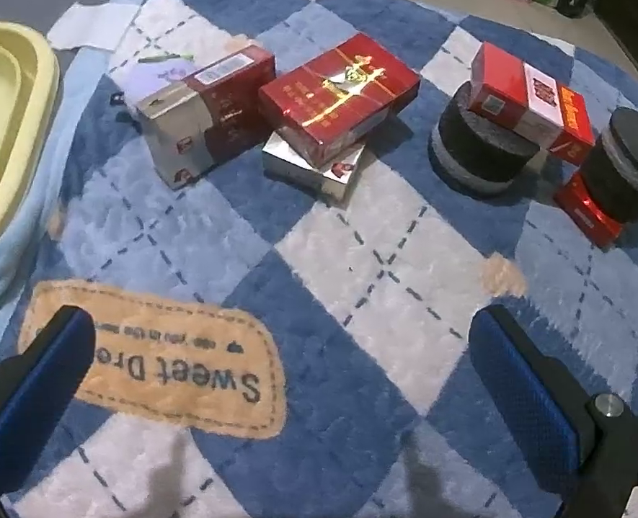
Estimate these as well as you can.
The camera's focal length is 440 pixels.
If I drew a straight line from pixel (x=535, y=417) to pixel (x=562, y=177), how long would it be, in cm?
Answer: 29.6
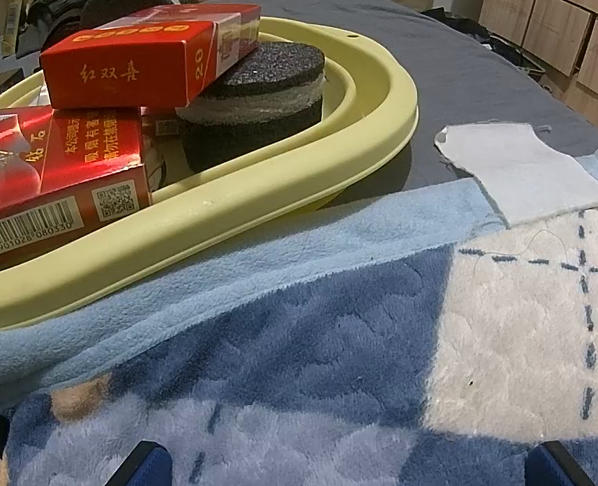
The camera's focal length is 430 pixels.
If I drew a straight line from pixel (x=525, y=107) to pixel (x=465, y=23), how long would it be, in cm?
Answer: 187.6
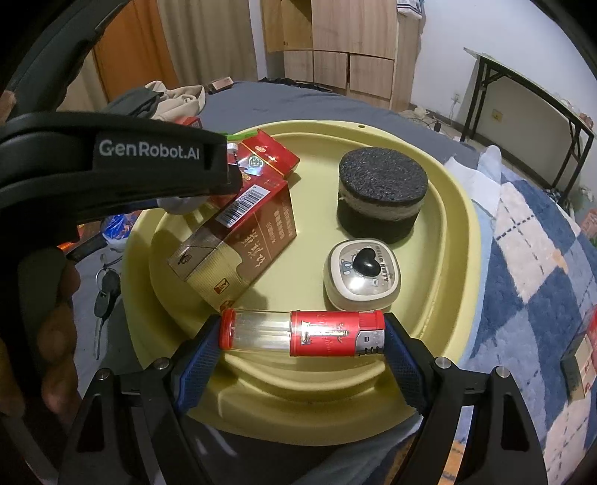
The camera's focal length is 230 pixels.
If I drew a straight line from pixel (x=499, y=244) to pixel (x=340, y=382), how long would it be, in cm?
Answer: 18.6
